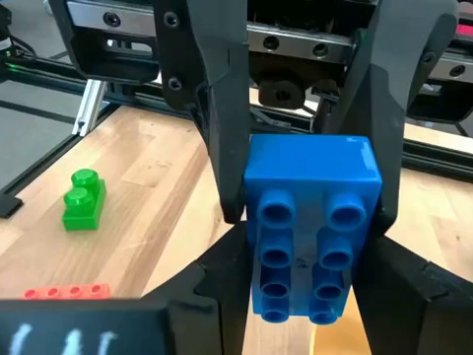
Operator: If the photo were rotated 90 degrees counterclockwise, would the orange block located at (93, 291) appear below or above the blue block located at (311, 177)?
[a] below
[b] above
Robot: [a] below
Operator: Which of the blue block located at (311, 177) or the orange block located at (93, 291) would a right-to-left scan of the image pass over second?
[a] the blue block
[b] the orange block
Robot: [b] the orange block
